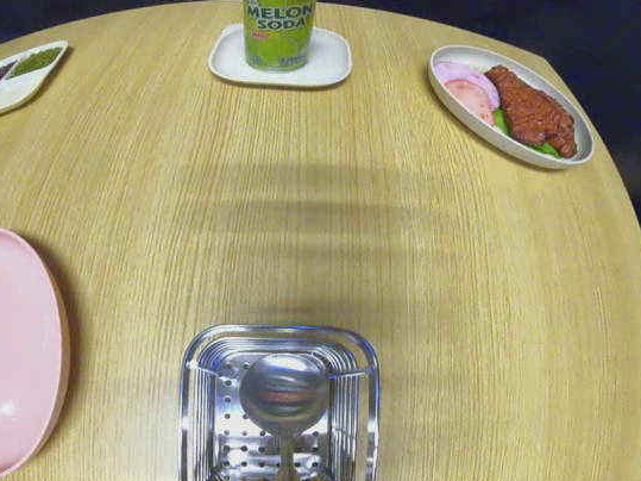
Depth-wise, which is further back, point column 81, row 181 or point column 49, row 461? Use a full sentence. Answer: Ranking point column 81, row 181 and point column 49, row 461 by depth, the farther comes out as point column 81, row 181.
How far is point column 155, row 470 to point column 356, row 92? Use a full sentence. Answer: As the crow flies, point column 155, row 470 to point column 356, row 92 is 394 millimetres.
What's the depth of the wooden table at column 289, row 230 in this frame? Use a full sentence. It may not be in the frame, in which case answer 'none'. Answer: The camera sees the wooden table at column 289, row 230 at a depth of 275 millimetres.
